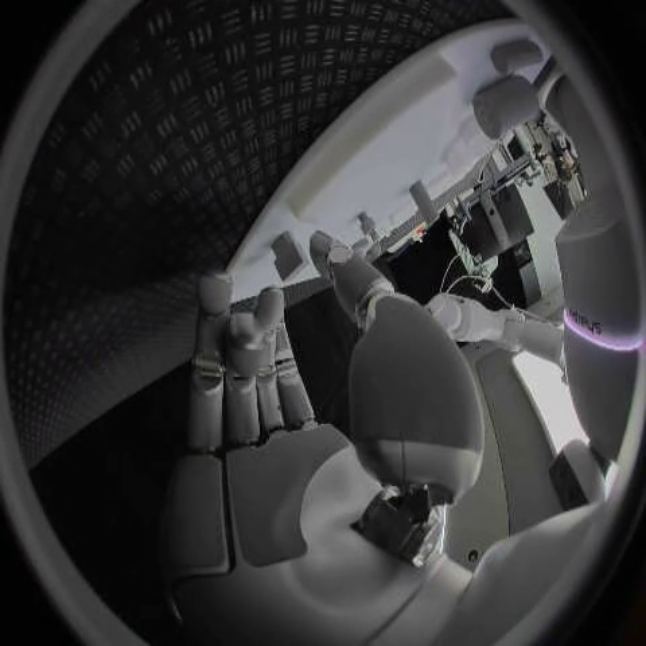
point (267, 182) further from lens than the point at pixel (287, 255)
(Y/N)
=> N
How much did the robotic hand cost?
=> The photo can't tell us its price.
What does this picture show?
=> It shows a fisheye view of a grey robotic hand with jointed fingers, beside a white surface holding a few small items.
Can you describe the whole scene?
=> A grey robotic hand with jointed fingers and a thumb fills the lower part of a round, wide-angle view. Beyond it is a pale surface with a few small objects on it, next to a dark patterned area on the left. On the right are smooth grey robot parts, one with a glowing purple band, and some equipment with cables is in the background.
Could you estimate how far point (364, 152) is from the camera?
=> Roughly 0.067 m from the viewpoint.
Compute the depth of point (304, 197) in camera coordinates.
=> Looks like 0.081 m.
